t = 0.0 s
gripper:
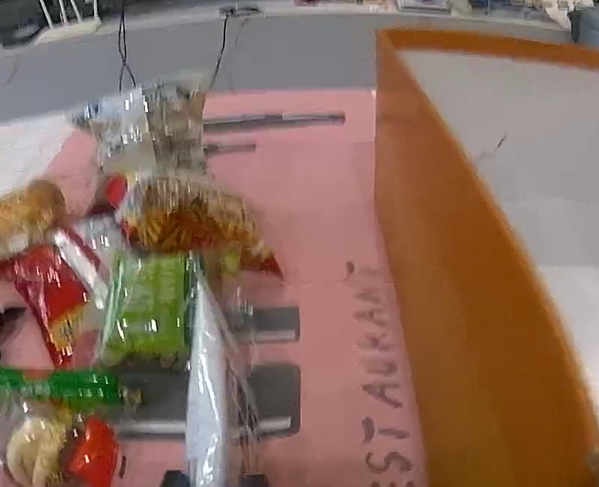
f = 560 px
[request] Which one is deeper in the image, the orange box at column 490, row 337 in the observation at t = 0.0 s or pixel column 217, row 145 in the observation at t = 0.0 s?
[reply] pixel column 217, row 145 in the observation at t = 0.0 s
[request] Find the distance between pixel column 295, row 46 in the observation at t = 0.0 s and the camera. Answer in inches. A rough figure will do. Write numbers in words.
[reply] fifty-eight inches
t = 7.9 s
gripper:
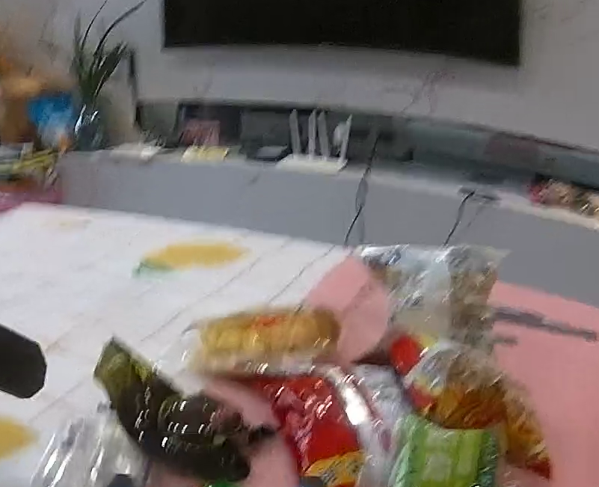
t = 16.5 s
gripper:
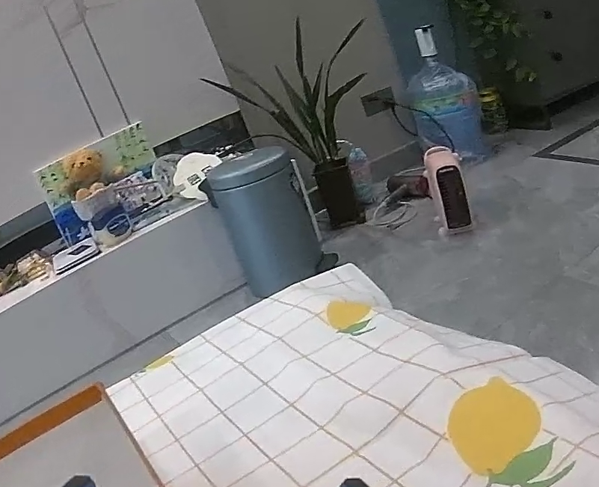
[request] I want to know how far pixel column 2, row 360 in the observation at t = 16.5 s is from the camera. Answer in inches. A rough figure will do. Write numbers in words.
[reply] fifty-five inches
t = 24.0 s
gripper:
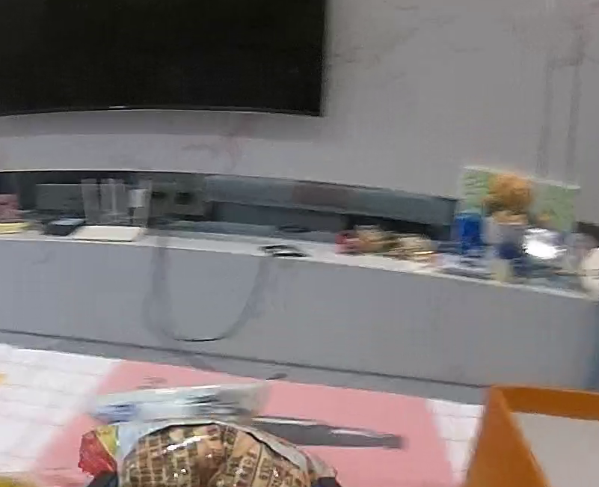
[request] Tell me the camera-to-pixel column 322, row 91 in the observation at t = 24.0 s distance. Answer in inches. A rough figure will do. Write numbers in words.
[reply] sixty-one inches
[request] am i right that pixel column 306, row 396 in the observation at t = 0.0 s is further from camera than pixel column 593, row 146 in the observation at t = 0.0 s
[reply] no
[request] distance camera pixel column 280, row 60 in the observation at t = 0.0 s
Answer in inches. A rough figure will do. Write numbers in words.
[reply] fifty-nine inches
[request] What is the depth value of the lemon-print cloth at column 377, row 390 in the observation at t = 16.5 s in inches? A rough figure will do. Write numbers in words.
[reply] eighteen inches
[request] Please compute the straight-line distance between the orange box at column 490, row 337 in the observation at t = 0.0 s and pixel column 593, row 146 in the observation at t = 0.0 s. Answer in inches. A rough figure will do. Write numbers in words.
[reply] eleven inches
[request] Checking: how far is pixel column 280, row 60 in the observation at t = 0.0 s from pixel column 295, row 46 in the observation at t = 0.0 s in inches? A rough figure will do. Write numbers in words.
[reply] two inches
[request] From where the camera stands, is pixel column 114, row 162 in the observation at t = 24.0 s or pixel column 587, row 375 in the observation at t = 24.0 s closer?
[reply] pixel column 587, row 375 in the observation at t = 24.0 s
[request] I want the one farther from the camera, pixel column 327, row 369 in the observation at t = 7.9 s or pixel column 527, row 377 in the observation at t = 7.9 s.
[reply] pixel column 527, row 377 in the observation at t = 7.9 s
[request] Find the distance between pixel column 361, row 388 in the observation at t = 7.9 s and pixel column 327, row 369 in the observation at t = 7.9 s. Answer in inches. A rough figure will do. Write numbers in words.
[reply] one inch
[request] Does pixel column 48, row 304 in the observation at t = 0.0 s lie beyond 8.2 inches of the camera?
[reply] yes
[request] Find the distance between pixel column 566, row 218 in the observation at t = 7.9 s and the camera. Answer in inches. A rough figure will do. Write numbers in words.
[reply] fifty-six inches
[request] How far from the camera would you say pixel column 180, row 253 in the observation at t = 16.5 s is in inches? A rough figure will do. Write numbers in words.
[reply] sixty-four inches
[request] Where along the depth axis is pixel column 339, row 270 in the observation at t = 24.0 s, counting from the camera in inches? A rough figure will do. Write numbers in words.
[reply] fifty-eight inches
